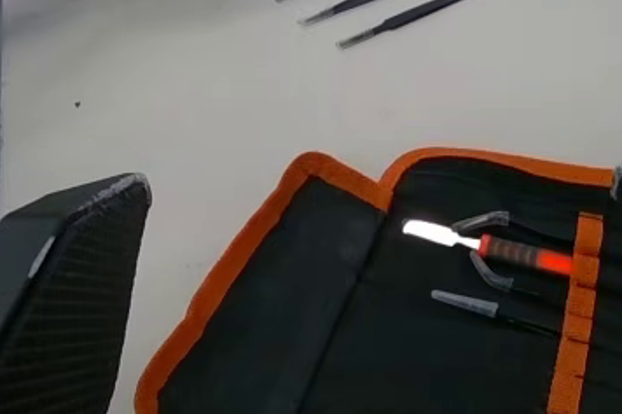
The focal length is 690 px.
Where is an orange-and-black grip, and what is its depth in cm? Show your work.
Location: (495, 248)
Opposite edges: (481, 246), (570, 266)
Span in the image = √((570 - 481)² + (266 - 246)²) = 91 px
True span ≈ 3.3 cm
Depth = focal length · true span / span in the image = 690 · 3.3 / 91 = 25.0 cm
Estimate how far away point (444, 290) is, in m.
0.26
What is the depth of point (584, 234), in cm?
26.4
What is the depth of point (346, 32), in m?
0.42
